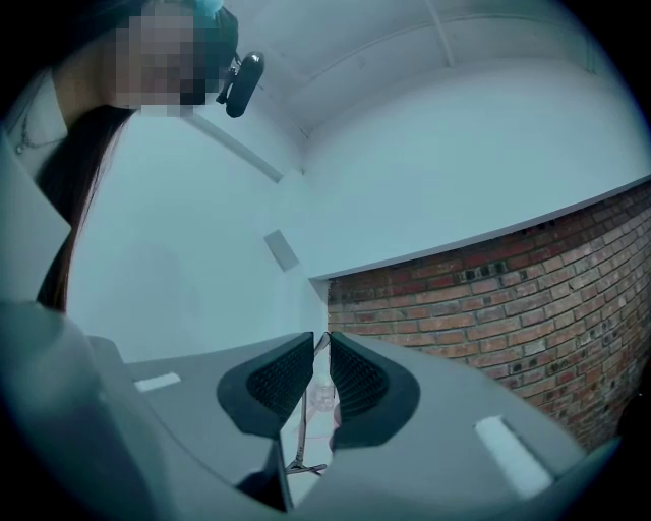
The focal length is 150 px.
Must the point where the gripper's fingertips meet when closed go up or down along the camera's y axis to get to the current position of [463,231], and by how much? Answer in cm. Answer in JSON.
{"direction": "up", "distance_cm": 15.5}

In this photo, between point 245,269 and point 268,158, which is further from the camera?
point 268,158

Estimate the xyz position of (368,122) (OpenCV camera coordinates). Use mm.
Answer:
(349, -1098, 970)

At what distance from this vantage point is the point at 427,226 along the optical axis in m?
0.542

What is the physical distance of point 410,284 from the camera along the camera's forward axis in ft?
2.145

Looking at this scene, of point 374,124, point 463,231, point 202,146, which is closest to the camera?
point 463,231

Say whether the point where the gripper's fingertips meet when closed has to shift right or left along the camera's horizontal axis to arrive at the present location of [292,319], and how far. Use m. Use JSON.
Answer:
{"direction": "left", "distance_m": 0.163}

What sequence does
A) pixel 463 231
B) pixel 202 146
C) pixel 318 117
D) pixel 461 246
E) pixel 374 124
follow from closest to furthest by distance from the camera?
pixel 463 231 → pixel 461 246 → pixel 202 146 → pixel 374 124 → pixel 318 117

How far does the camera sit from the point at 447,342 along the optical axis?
18.93 inches

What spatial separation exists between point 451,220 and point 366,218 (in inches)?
14.66

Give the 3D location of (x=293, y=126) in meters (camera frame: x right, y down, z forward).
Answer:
(-0.339, -1.404, 1.312)

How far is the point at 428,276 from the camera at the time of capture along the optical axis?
24.18 inches

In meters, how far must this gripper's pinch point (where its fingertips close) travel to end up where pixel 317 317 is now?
0.767

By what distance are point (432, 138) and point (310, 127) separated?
4.801 ft

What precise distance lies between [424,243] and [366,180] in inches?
19.00

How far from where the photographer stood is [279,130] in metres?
1.110

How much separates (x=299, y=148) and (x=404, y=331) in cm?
166.9

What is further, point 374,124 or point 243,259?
point 374,124

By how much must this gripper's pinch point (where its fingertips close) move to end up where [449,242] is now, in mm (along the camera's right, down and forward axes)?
(468, -113, 373)

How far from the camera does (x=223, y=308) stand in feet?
1.927

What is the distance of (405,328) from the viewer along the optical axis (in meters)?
0.603

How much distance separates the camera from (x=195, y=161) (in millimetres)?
595

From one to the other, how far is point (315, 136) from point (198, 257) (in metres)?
1.580

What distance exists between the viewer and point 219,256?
2.071ft

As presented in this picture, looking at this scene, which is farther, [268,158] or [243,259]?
[268,158]

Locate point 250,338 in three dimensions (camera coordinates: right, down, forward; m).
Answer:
(-0.355, 0.379, 0.640)

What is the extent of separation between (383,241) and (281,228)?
0.518 m
